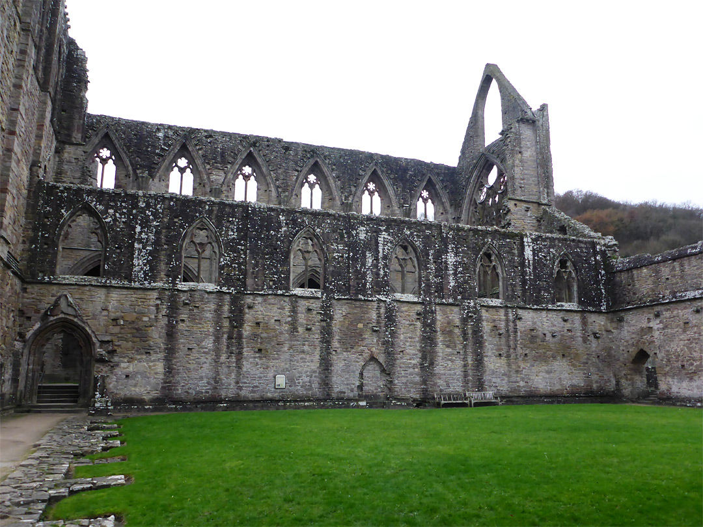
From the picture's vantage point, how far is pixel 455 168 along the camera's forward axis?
99.8 ft

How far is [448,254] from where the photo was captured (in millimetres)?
20531

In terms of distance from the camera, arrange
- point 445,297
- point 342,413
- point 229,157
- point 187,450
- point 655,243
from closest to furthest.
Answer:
point 187,450
point 342,413
point 445,297
point 229,157
point 655,243

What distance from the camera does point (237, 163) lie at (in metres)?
25.9

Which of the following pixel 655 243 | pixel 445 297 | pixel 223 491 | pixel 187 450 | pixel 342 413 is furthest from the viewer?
pixel 655 243

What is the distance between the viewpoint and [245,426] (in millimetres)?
13148

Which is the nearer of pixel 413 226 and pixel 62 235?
pixel 62 235

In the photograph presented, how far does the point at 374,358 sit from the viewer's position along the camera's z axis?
18.9 m

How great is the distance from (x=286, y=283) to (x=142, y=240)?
4613 mm

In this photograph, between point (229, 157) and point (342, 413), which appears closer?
point (342, 413)

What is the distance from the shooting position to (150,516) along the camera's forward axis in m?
6.73

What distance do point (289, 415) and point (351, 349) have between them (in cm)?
384

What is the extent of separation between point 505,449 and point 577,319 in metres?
13.2

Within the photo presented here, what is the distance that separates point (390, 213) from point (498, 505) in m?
21.7

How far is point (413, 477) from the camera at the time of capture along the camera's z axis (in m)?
8.18

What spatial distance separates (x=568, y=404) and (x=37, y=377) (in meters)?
17.0

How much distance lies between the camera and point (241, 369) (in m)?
17.7

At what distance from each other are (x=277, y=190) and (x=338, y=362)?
10.6 metres

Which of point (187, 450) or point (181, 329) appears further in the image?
point (181, 329)

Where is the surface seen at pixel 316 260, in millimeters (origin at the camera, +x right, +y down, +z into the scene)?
(-1596, -132, 25734)

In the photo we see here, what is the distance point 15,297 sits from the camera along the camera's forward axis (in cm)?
1554

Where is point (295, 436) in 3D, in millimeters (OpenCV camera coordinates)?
(-1137, 3504, 11555)

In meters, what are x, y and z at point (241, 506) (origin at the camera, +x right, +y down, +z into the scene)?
(-1.37, 3.01, 7.09)
